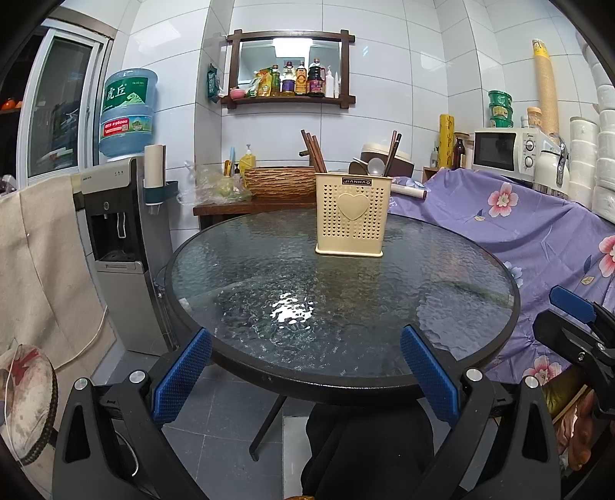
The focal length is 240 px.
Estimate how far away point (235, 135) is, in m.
1.220
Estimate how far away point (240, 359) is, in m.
0.209
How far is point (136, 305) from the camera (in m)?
0.841
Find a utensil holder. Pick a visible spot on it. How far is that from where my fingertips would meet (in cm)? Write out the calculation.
Where the fingertips would meet: at (306, 320), depth ≈ 13.1 cm
Utensil holder: at (353, 214), depth ≈ 42.3 cm
Ahead = object depth − fingertip depth = 42.3 − 13.1 = 29.2 cm
Right of the fingertips ≈ 8.5 cm
Down from the fingertips ≈ -11.7 cm
Distance = √(ahead² + right² + down²) = √(29.2² + 8.5² + (-11.7)²) = 32.6 cm
